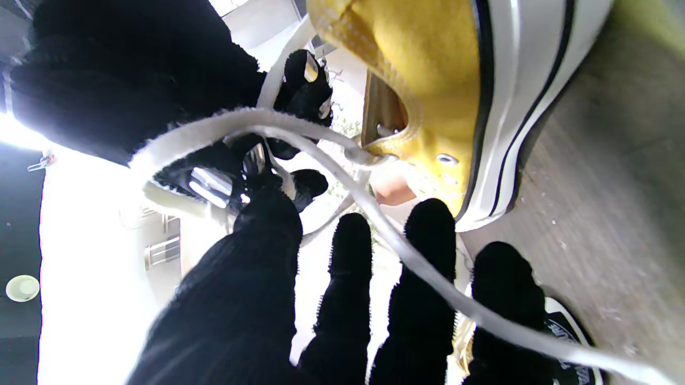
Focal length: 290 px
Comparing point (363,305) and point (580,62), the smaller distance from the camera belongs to point (580,62).
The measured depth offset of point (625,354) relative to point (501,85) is 4.1cm.
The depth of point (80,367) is 67.4cm.
